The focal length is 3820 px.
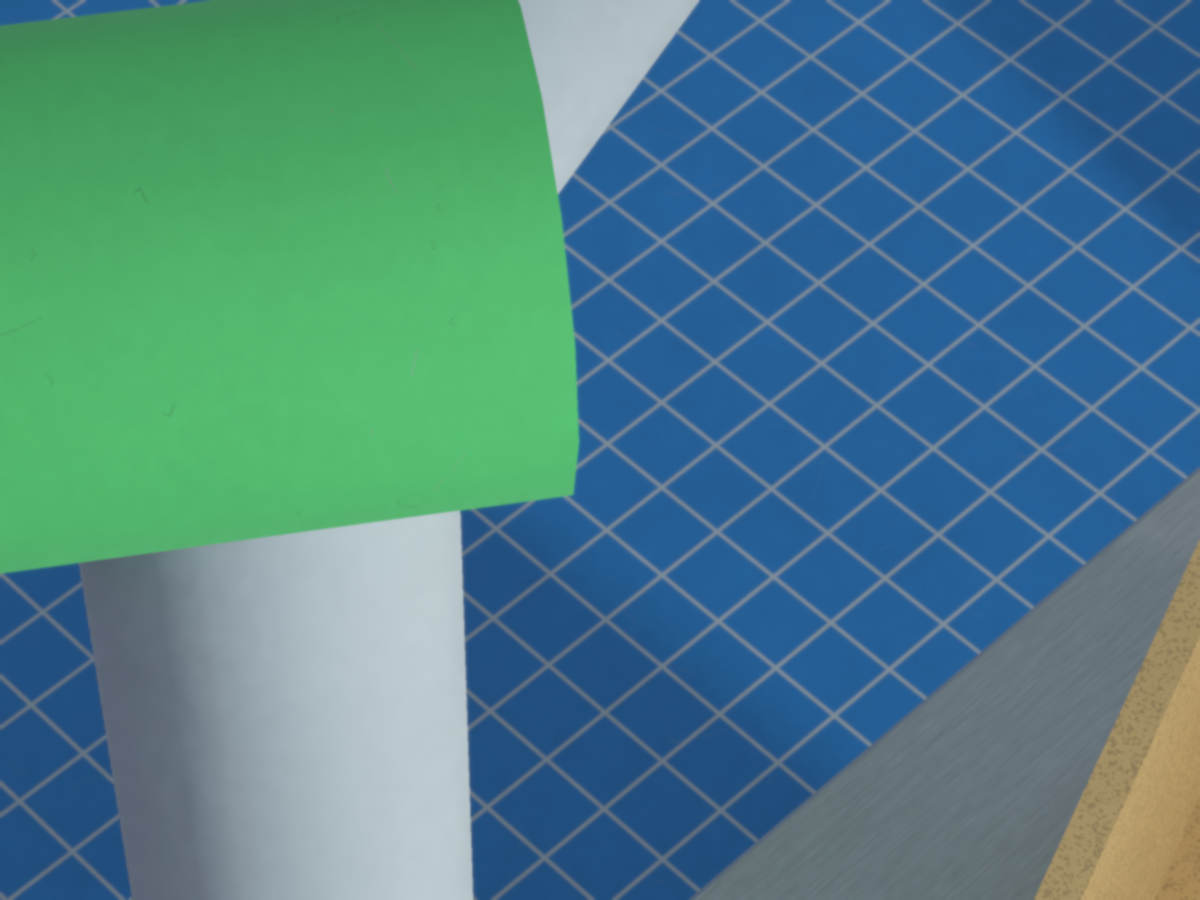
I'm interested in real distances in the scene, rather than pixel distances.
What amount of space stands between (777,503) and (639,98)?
1.018ft

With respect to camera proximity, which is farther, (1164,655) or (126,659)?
(1164,655)

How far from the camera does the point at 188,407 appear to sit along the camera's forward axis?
603 millimetres

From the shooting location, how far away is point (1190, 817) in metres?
1.146

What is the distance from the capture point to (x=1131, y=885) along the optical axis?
1.043 m

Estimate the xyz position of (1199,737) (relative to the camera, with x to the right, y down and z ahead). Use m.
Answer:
(0.170, 0.081, 1.082)

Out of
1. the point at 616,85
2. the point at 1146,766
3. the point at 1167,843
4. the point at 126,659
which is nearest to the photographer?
the point at 126,659

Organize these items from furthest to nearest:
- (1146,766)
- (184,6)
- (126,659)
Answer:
1. (1146,766)
2. (126,659)
3. (184,6)

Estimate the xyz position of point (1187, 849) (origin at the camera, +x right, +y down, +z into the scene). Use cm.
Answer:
(17.5, 11.9, 113.9)

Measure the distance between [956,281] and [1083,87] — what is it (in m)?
0.175

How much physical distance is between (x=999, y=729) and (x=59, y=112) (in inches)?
24.31

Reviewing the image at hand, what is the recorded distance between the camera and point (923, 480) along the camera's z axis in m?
2.081

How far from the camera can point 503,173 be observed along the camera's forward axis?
604 mm

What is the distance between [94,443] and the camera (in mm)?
604

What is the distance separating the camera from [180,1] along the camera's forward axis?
230.3cm

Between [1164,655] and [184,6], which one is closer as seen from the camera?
[184,6]

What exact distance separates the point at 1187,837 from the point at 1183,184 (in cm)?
112.3

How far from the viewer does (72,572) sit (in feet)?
6.679

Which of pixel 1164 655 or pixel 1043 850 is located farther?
pixel 1043 850

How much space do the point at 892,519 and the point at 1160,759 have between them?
3.502ft

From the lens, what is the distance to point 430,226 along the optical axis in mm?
601

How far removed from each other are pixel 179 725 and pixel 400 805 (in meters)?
0.051

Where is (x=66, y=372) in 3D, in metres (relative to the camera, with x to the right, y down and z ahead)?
(-0.083, -0.012, 0.597)
